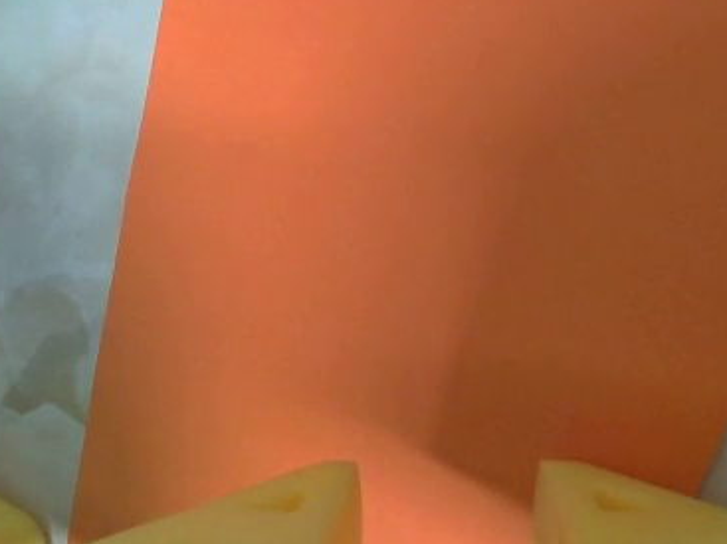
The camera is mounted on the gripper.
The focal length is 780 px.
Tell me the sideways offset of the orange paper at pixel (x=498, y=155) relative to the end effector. right by 0.5 centimetres
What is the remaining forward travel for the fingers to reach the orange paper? 1.7 centimetres
